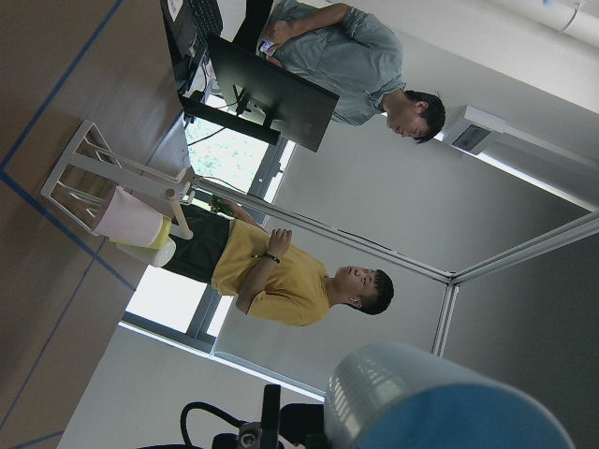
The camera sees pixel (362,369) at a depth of 18 centimetres.
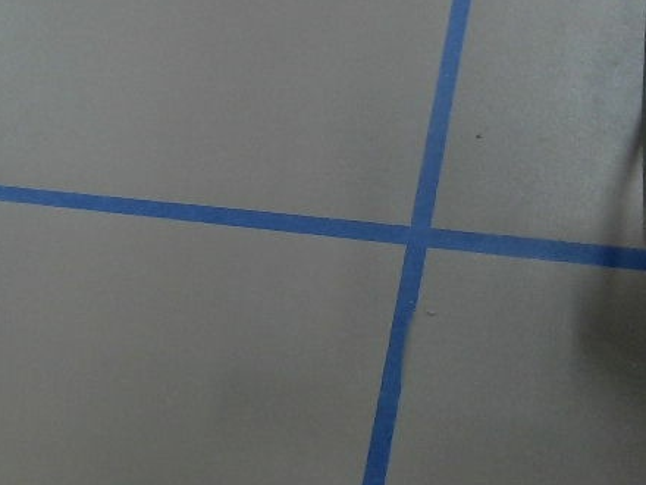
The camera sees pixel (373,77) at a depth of 38 centimetres.
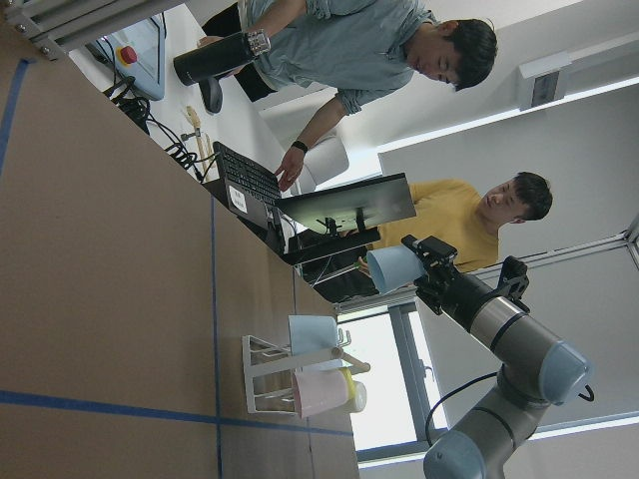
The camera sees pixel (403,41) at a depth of 144 centimetres.
